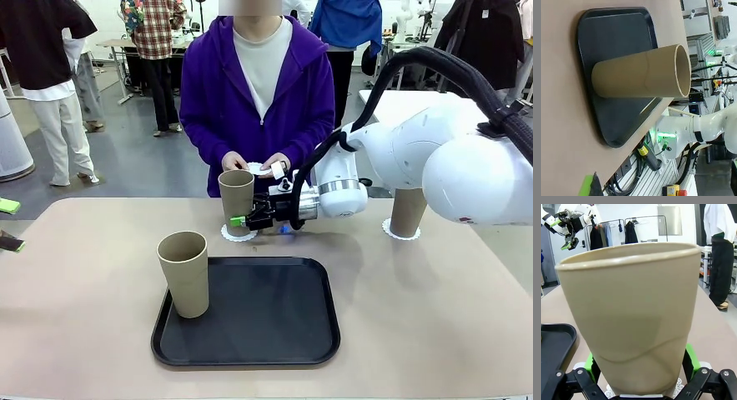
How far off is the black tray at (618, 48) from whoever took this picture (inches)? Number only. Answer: 20.4
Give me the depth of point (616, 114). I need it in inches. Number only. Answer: 19.6
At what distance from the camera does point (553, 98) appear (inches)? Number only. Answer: 13.6
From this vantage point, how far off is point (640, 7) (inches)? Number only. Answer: 23.3
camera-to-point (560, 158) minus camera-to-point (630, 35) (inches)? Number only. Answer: -8.6
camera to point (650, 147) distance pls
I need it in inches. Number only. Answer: 33.2
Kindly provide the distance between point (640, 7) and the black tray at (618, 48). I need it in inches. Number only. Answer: 5.8
